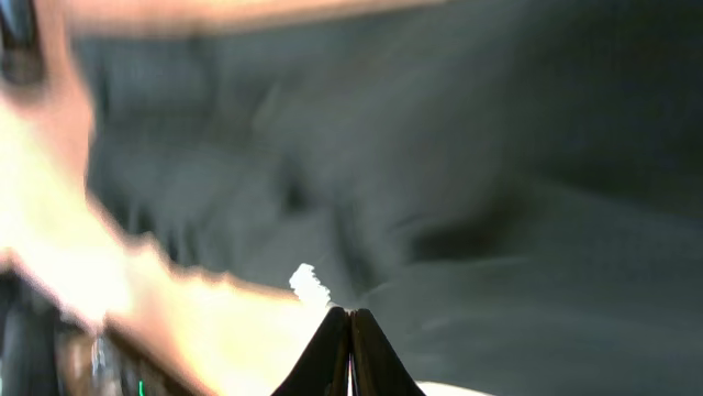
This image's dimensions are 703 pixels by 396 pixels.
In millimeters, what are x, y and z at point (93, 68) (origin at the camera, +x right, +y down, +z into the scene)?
(-213, -107, 296)

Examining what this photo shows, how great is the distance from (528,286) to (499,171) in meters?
0.054

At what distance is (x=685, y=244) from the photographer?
12.1cm

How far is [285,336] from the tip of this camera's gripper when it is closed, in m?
0.193

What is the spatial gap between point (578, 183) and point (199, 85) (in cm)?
21.9

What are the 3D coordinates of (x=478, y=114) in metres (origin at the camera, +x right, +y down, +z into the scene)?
(0.053, -0.033, 0.145)

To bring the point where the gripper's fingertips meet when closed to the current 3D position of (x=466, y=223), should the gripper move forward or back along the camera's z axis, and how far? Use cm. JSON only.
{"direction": "forward", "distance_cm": 7.0}

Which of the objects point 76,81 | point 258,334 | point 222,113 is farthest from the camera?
point 76,81

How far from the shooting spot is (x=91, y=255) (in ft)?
1.444

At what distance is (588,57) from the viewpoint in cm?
12.0

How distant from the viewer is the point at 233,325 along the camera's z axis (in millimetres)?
305

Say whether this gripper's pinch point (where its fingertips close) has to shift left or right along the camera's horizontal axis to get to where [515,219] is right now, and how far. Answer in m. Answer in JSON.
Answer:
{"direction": "right", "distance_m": 0.072}

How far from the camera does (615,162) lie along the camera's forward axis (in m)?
0.125

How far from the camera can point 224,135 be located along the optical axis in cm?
23.3

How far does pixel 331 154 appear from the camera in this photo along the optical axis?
196mm

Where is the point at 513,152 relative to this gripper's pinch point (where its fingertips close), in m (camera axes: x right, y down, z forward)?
(0.067, -0.053, 0.049)

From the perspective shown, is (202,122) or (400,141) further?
(202,122)

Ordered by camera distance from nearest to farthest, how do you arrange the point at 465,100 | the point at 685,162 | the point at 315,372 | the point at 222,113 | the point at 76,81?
the point at 315,372 < the point at 685,162 < the point at 465,100 < the point at 222,113 < the point at 76,81

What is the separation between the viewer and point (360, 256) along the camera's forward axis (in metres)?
0.209

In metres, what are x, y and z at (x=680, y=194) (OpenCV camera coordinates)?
(0.111, -0.001, 0.118)

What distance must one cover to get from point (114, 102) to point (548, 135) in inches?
12.55

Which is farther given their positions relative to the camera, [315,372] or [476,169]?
[476,169]

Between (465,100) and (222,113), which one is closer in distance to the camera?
(465,100)

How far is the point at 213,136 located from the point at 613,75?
217 mm

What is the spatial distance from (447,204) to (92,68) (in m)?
0.312

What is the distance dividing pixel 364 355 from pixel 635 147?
119mm

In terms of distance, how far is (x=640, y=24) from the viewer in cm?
11.0
